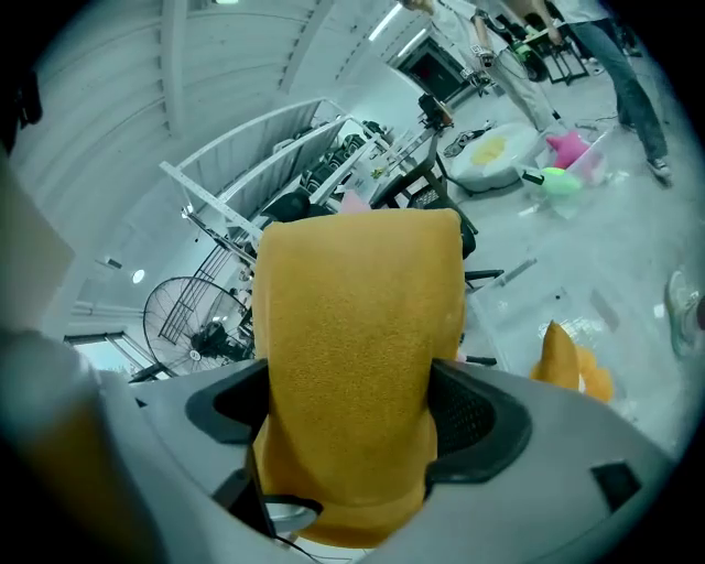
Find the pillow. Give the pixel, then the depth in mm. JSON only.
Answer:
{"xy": [353, 321], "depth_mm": 85}

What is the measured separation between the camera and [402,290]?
8.7 cm

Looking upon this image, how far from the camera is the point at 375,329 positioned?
0.274 feet

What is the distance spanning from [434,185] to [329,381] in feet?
3.984

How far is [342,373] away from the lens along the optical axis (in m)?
0.081

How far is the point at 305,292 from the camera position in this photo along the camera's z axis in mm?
88

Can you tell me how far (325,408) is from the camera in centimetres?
7.9

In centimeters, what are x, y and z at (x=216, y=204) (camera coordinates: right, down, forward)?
(-76.8, -43.3, 76.4)

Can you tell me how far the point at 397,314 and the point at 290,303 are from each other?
0.058 meters

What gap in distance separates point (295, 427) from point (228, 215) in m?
1.081

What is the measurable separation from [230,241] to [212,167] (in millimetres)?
638

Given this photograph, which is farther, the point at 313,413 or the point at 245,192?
the point at 245,192

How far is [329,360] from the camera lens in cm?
8.2

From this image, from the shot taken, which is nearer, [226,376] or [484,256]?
[226,376]

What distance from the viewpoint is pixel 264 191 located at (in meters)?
1.307

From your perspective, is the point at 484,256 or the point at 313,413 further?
the point at 484,256

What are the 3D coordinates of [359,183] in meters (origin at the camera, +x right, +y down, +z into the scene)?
(0.135, -1.253, 1.999)

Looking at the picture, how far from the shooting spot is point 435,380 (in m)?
0.078
